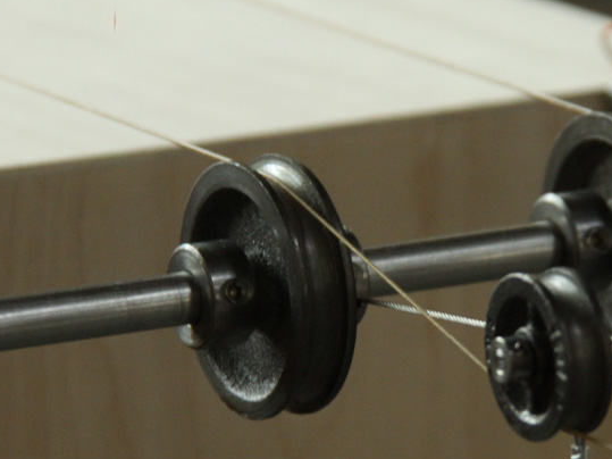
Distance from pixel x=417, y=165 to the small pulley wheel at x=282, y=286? About 18.3 cm.
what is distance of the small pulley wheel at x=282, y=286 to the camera About 62.2 cm.
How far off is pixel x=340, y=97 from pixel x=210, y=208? About 17.2 cm.
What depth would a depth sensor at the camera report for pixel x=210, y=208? About 64.1 cm.
